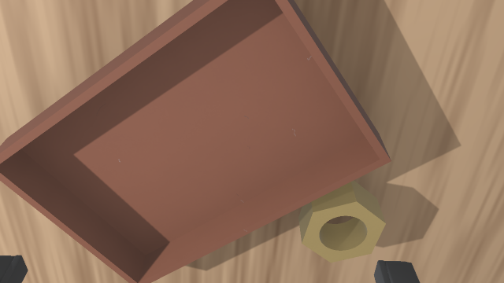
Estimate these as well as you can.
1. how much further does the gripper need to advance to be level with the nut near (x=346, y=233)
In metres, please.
Approximately 0.081 metres.
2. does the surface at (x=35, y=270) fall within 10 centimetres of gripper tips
Nope
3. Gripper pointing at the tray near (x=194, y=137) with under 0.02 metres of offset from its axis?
Nope
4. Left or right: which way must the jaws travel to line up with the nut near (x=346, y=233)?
Right, judging by the image.
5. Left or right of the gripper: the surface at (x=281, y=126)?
right
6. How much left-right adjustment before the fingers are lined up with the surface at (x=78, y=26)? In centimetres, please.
5.2 centimetres to the left, approximately.
